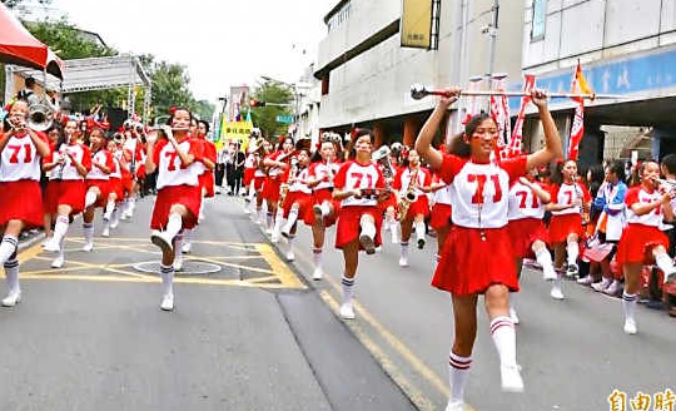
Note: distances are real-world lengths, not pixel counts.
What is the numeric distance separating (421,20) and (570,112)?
1190 mm

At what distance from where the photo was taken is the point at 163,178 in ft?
18.4

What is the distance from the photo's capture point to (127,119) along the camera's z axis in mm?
5114

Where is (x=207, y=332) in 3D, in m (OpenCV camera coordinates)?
(-0.83, 0.81, 4.85)

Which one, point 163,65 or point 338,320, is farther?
point 338,320

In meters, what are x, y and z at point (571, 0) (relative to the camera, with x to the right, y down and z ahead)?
(0.77, -0.68, 2.51)

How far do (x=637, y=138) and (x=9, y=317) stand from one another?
4.59 meters

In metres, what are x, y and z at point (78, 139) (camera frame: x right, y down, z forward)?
(-2.01, -0.51, 5.90)

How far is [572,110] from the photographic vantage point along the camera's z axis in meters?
3.92

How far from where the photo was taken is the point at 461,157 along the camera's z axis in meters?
3.39

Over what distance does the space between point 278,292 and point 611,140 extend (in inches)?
123

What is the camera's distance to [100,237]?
401 inches

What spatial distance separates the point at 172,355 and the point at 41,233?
117 inches

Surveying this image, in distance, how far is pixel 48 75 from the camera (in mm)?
3065

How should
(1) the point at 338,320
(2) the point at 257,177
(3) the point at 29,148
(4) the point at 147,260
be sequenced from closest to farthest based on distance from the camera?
(3) the point at 29,148 → (1) the point at 338,320 → (4) the point at 147,260 → (2) the point at 257,177

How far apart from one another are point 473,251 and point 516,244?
2595 mm

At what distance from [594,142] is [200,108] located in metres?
2.78

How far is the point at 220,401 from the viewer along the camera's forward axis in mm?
3346

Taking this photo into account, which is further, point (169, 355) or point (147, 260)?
point (147, 260)

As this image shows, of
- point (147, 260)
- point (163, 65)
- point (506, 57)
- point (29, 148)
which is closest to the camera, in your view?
point (506, 57)

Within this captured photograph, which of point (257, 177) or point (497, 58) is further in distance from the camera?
point (257, 177)

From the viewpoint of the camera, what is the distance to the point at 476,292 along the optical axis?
3211 mm

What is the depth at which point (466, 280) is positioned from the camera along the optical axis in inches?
128
